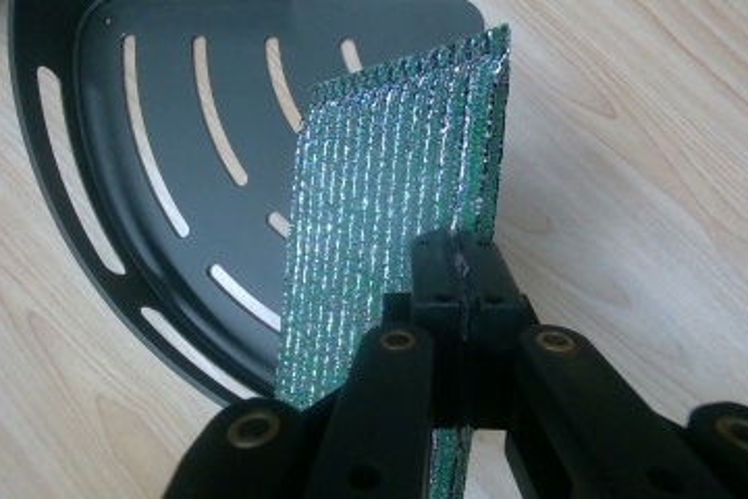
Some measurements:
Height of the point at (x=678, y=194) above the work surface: 0.0 cm
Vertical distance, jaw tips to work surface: 11.0 cm
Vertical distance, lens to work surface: 22.3 cm
